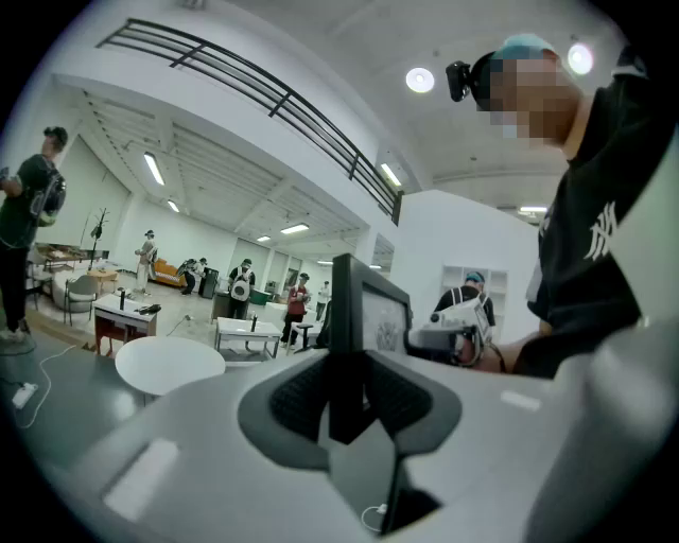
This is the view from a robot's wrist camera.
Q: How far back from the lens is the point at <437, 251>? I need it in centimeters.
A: Roughly 261.1 cm.
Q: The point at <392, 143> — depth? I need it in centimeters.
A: 326.8 cm.
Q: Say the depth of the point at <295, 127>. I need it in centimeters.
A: Roughly 167.9 cm.
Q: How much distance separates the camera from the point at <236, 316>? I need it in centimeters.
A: The camera is 302.5 cm from the point at <236, 316>.
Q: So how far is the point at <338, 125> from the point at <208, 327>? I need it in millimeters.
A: 4665 mm or so.
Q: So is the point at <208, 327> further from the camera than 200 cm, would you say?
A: Yes
